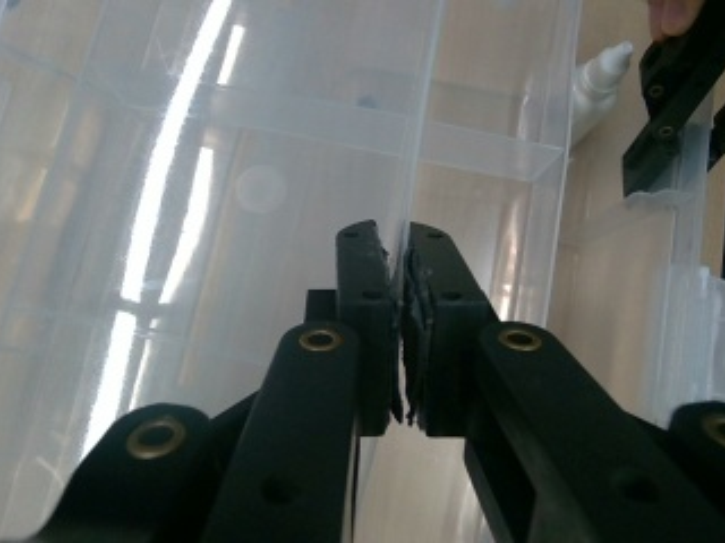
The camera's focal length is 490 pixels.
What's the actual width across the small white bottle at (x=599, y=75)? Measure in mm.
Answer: 23 mm
